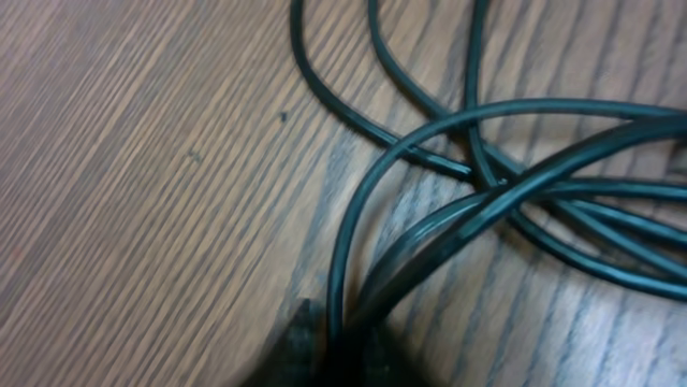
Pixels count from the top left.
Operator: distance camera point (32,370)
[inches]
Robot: 4.9 inches
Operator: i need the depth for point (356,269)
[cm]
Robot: 10.4 centimeters
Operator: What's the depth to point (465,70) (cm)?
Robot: 11.2 centimeters
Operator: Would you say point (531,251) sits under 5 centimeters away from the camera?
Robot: Nope
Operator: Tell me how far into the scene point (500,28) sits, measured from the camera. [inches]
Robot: 4.4 inches
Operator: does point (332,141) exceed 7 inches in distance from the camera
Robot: Nope
